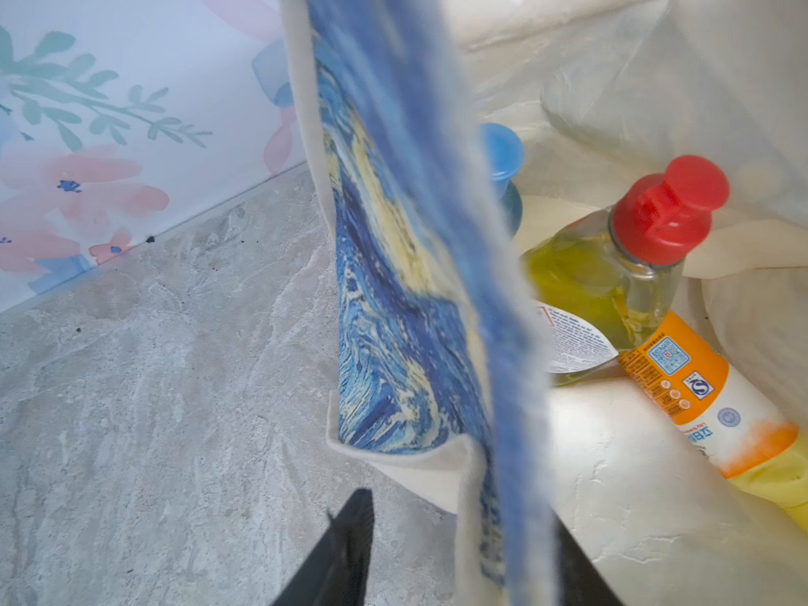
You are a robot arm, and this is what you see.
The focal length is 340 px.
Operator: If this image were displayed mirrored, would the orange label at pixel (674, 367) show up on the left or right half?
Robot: left
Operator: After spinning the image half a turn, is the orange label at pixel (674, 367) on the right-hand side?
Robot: no
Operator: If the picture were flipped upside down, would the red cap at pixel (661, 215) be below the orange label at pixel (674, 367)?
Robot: yes
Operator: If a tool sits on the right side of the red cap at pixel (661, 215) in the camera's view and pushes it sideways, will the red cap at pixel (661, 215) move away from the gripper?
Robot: no
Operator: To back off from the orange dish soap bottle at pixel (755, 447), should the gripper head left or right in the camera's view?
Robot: left
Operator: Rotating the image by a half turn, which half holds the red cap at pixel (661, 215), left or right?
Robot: left
